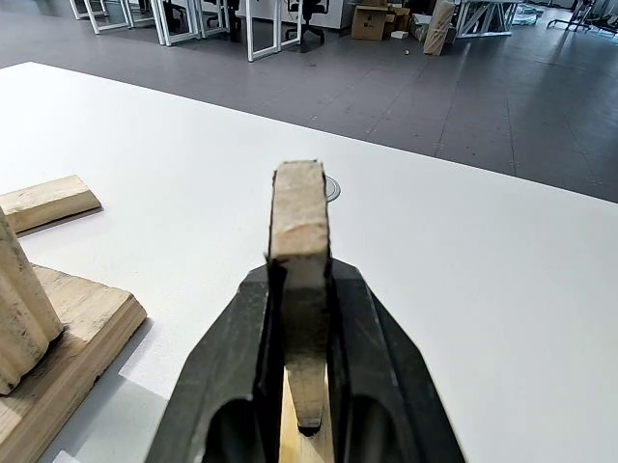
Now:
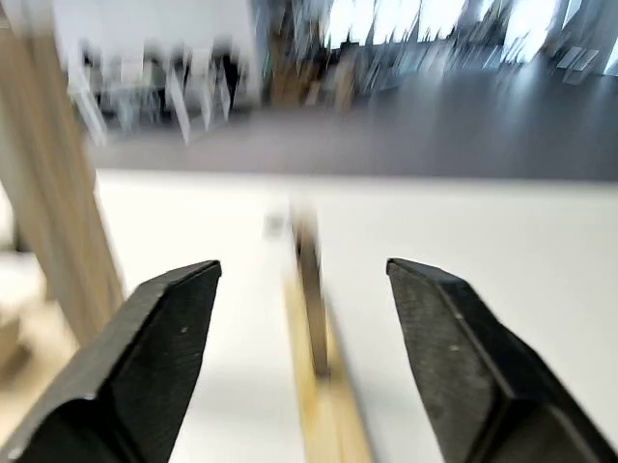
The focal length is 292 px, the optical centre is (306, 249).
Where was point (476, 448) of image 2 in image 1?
on the gripper
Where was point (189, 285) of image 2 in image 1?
on the gripper
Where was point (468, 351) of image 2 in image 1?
on the gripper
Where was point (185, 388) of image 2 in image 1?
on the gripper
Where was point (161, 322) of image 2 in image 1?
on the gripper
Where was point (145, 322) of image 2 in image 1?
on the gripper
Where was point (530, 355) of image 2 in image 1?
on the gripper
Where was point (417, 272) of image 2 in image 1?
on the gripper
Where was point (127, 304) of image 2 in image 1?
on the gripper
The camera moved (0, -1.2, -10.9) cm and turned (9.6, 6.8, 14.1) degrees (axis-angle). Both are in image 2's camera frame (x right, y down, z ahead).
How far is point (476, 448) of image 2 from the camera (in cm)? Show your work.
In image 1: it moves with the camera, so can't triangulate
Depth by eye ≈ 5.8 cm
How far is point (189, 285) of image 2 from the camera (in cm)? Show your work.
In image 1: it moves with the camera, so can't triangulate
Depth by eye ≈ 7.6 cm
